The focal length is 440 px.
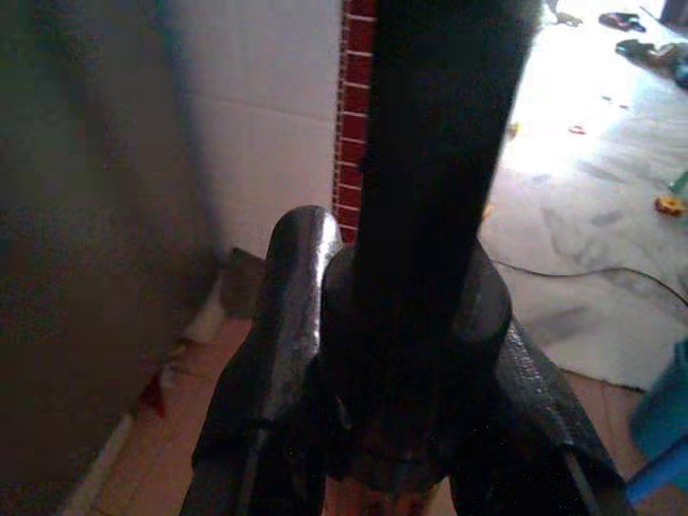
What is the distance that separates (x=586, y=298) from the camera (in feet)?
3.861

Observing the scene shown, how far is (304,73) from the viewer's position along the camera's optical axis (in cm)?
72.0

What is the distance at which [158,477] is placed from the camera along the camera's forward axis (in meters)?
0.817

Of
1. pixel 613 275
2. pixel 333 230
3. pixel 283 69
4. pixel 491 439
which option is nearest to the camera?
pixel 491 439

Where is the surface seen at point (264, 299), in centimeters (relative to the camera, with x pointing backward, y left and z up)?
(-7.6, 1.4, -0.7)

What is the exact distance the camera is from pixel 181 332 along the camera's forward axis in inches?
36.92

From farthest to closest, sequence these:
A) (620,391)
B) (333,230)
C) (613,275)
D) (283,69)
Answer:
(613,275)
(620,391)
(283,69)
(333,230)

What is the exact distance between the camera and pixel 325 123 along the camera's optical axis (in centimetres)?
76.8

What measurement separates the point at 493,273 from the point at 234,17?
2.522 ft

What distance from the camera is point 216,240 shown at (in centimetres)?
108.5

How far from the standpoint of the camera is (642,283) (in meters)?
1.231

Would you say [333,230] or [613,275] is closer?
[333,230]

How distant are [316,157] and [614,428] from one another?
82.0 cm

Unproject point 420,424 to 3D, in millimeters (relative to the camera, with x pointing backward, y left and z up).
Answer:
(-61, -10, -23)

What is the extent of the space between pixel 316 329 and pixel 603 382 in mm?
1118

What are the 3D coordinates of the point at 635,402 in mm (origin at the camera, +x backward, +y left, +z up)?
(-953, -626, -316)

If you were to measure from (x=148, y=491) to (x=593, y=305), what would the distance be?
1.113m

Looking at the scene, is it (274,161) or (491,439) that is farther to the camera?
(274,161)

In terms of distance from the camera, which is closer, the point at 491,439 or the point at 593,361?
the point at 491,439

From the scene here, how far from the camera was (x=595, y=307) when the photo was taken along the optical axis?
45.34 inches

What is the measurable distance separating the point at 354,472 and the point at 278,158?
2.725 feet

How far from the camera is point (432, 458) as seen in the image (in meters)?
0.067
